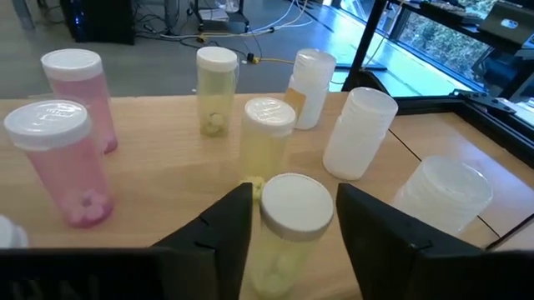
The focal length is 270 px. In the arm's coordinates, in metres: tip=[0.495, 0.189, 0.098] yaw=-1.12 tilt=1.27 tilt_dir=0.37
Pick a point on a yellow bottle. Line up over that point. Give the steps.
Yellow bottle: pixel (287, 225)
Where the gripper would land: (294, 199)
Error right in the image ≈ -0.006 m
Error up in the image ≈ -0.019 m
Image right, in the arm's axes = (cos(yaw), sin(yaw)) = (cos(-1.12), sin(-1.12)) = (0.436, -0.900)
Image up, in the arm's axes = (-sin(yaw), cos(yaw)) = (0.900, 0.436)
Move = error right × image right + error up × image up = -0.006 × (0.436, -0.900) + (-0.019) × (0.900, 0.436) = (-0.020, -0.003) m
New position = tip + move = (0.495, 0.189) + (-0.020, -0.003) = (0.475, 0.186) m
Length of the move = √((-0.020)² + (-0.003)²) = 0.02022 m
Lined up before moving (within 0.02 m)? 0.02022 ≥ 0.02, so no
